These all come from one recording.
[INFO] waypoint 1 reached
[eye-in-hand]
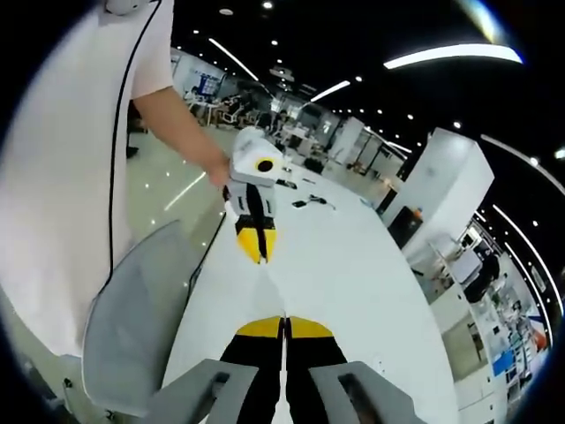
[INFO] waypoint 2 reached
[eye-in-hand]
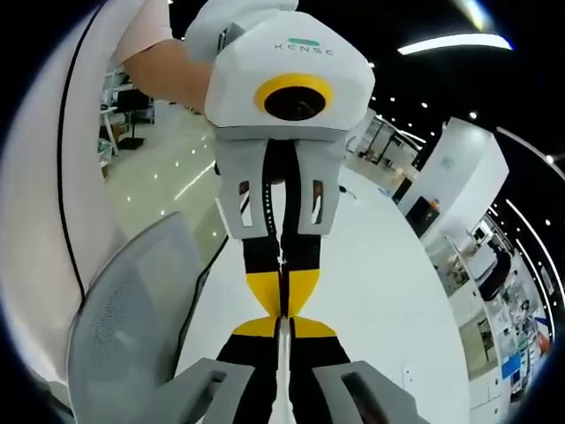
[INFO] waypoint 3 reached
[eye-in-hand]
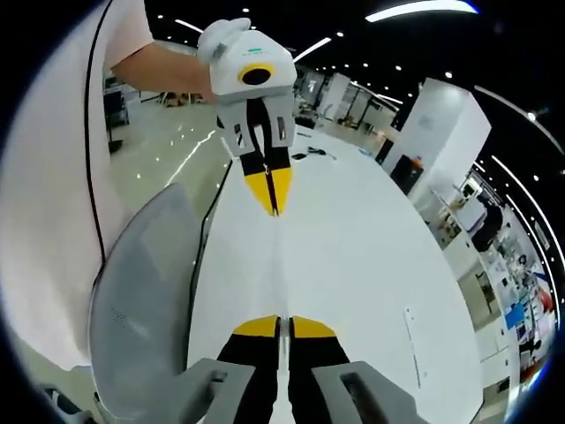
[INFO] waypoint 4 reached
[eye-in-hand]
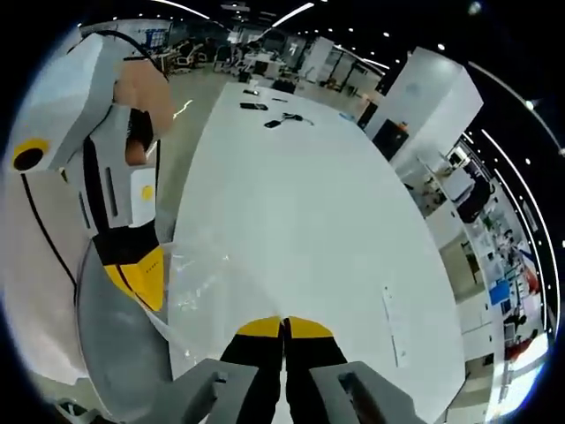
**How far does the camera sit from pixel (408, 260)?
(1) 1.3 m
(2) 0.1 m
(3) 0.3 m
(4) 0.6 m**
4

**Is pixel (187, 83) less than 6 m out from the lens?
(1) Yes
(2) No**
1

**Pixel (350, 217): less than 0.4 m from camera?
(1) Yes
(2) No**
2

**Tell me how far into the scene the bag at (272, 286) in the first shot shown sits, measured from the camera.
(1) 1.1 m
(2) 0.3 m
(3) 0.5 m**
3

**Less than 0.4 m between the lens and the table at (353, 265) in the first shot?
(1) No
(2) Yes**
1

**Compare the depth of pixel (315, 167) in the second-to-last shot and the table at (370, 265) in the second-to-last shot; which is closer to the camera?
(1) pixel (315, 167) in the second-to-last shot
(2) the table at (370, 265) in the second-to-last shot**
2

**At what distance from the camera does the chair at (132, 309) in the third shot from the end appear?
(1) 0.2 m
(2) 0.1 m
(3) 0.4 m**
1

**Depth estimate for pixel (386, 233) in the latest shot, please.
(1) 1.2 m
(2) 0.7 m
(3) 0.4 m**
2

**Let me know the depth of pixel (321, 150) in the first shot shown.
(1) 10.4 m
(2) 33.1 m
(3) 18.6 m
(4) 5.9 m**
4

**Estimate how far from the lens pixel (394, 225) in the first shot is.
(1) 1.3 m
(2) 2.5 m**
2

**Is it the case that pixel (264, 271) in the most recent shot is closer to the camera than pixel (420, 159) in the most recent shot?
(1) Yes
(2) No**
1

